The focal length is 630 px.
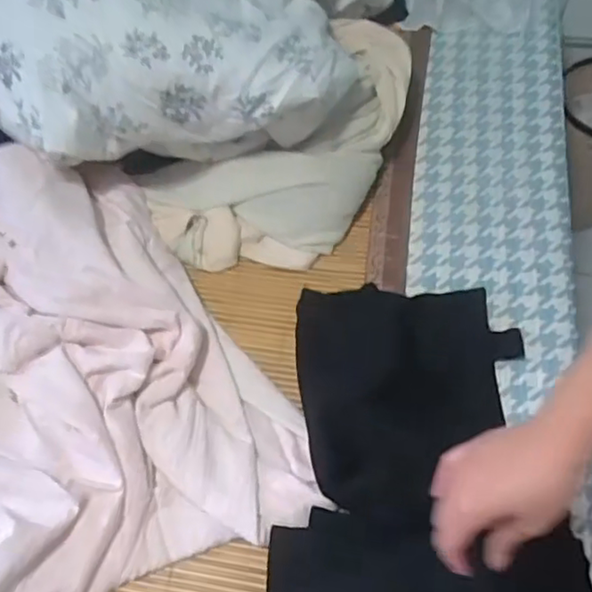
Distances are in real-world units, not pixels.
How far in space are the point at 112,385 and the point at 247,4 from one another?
53.6 cm

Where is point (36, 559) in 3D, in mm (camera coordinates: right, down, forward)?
(-253, 257, 607)

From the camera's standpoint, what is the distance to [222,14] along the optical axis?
83.2cm

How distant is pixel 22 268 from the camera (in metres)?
0.792

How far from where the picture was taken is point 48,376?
739 mm

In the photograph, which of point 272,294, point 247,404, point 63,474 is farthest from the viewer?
point 272,294

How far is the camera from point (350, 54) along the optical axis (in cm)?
90.8

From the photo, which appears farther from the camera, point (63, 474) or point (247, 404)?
point (247, 404)

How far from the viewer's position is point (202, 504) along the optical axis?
2.230 ft

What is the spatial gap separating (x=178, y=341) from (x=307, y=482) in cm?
22.2

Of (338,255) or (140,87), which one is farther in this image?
(338,255)

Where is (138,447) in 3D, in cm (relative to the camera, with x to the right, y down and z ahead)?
(-17.6, 16.9, 69.7)

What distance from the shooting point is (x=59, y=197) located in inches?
33.32

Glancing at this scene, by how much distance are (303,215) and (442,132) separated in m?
0.279

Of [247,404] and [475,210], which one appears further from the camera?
[475,210]

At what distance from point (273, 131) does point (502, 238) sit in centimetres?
34.4

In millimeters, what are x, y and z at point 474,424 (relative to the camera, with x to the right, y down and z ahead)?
(204, 147, 724)

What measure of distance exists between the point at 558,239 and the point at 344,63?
0.376 metres

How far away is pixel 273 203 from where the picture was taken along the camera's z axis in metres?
0.889

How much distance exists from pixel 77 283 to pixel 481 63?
0.728 meters

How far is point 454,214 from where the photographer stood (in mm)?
896

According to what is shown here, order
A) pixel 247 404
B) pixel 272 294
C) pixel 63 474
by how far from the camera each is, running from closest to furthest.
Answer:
pixel 63 474
pixel 247 404
pixel 272 294

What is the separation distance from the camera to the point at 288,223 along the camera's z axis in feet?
2.903
